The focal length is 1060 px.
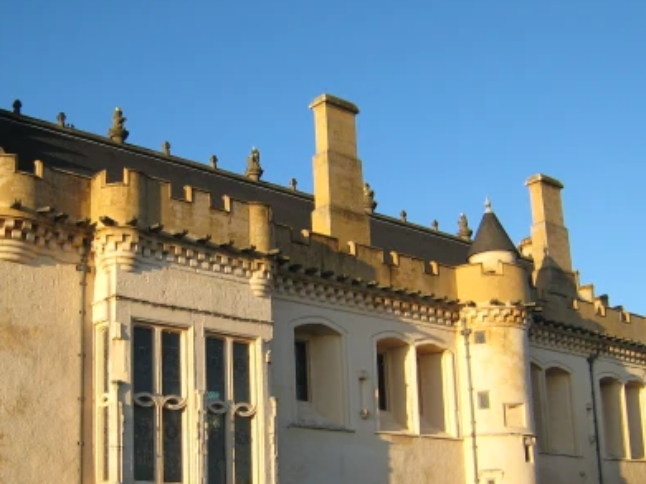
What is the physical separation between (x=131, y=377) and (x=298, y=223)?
36.0 ft

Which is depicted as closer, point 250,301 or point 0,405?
point 0,405

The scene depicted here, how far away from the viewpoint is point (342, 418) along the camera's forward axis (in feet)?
93.7

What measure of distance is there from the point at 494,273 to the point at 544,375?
5510mm

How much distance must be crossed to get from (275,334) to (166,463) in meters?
5.38

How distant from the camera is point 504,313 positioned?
1274 inches

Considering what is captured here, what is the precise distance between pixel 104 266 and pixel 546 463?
695 inches

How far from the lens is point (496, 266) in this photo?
32.7 metres

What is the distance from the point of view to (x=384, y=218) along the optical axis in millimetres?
37962

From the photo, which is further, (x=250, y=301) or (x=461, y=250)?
(x=461, y=250)

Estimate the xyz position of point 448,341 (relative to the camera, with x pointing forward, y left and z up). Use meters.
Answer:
(32.25, -3.80, -3.02)

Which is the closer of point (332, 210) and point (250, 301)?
point (250, 301)

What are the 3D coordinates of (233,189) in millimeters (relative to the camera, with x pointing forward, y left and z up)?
(32287, 2717, 1599)

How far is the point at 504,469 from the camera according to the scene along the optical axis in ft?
102

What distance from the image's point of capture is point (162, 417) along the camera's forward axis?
23654 mm

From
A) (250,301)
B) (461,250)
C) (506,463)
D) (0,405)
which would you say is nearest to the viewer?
(0,405)

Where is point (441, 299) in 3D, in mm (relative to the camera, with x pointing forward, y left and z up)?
(31853, -3547, -1739)

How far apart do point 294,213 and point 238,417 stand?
971cm

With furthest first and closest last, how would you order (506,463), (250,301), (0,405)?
1. (506,463)
2. (250,301)
3. (0,405)

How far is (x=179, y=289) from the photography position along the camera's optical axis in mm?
24854

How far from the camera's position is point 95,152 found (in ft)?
93.1

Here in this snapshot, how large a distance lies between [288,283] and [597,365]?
1515cm

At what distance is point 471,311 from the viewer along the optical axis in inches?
1279
